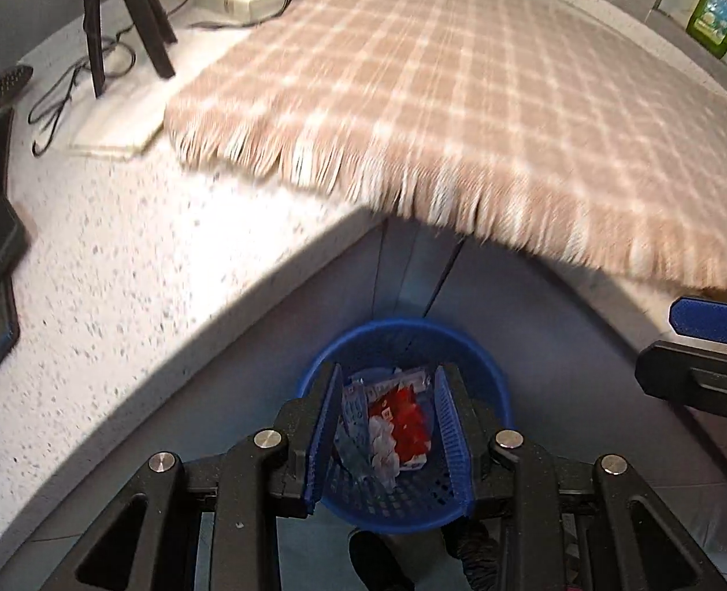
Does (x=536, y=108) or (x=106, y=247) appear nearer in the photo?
(x=106, y=247)

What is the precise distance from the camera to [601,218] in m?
0.163

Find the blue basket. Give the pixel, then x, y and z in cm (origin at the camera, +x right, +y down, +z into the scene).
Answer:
(492,374), at (15.0, 9.3, 39.1)

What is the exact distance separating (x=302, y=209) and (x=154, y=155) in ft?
0.384

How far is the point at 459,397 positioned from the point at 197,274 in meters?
0.129

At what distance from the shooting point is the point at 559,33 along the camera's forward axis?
298 millimetres

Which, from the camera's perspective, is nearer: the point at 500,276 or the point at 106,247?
the point at 106,247

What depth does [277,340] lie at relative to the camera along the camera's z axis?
10.67 inches

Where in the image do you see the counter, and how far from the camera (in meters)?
(124, 263), 0.159 meters

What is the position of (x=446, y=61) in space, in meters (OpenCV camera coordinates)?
(0.062, -0.182, 0.229)

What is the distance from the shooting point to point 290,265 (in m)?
0.167

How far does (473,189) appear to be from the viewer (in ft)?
0.558

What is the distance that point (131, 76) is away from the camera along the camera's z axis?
0.762ft

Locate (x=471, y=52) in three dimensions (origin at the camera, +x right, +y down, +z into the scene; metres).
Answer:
(0.089, -0.206, 0.242)

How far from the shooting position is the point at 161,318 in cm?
14.8

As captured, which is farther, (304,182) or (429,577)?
(429,577)

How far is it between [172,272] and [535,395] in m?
0.377

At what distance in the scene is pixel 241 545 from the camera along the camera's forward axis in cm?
5.0

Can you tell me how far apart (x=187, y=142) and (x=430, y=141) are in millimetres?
139
